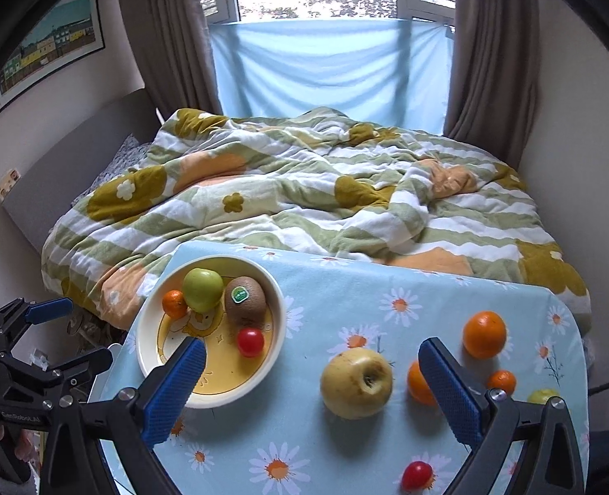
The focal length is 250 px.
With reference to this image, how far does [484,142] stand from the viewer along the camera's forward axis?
101.5 centimetres

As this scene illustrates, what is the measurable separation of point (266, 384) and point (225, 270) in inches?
6.23

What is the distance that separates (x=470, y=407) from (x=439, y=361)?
2.9 centimetres

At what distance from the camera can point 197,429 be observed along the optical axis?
0.211 metres

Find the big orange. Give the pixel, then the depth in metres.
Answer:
[484, 334], 0.214 metres

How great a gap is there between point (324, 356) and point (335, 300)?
0.074m

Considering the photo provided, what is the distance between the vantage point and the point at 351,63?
107.3cm

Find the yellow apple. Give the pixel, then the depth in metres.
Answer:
[356, 383], 0.188 metres

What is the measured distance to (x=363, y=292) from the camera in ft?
1.036

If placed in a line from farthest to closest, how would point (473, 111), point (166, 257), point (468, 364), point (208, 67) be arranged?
point (208, 67)
point (473, 111)
point (166, 257)
point (468, 364)

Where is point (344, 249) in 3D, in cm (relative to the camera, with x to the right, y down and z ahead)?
(8.4, 0.4, 53.0)

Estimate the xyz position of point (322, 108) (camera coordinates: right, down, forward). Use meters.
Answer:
(0.088, -0.707, 1.147)

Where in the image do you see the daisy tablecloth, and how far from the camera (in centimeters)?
[343, 461], 18.3 centimeters

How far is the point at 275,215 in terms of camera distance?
0.705m

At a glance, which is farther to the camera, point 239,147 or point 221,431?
point 239,147

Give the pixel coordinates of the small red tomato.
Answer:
[417, 475]

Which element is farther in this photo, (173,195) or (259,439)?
(173,195)

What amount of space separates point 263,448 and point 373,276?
0.255 m

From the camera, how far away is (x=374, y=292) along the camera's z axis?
0.314 metres

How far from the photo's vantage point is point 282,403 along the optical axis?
0.760 feet

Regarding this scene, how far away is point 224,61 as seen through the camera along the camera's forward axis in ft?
3.743
